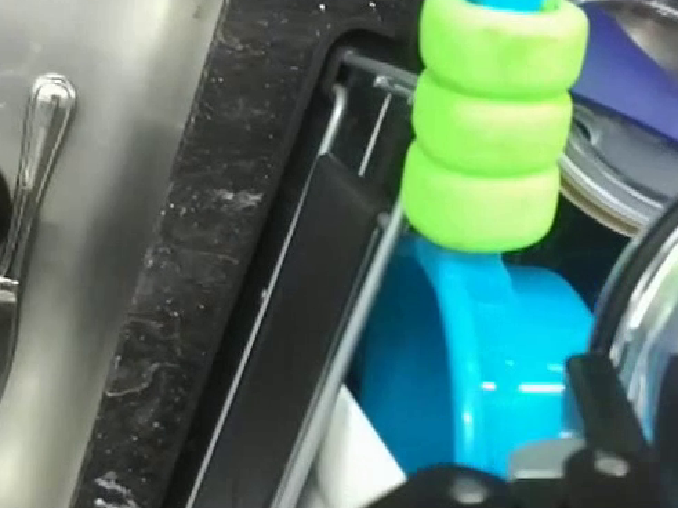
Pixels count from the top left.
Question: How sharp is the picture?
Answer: The picture is somewhat soft and grainy, with fine details slightly blurred.

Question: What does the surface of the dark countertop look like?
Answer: It is black with pale, wispy streaks and specks.

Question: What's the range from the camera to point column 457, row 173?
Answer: 22.9 centimeters.

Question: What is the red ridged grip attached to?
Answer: The ridged grip is bright green, not red; it's attached to a blue item.

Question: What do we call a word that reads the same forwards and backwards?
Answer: A word that reads the same in both directions is called a palindrome.

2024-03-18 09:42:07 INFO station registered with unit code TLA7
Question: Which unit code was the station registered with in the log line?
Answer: The station was registered with unit code TLA7.

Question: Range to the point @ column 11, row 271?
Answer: 55.7 centimeters.

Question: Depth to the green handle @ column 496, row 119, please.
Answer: 21.9 centimeters.

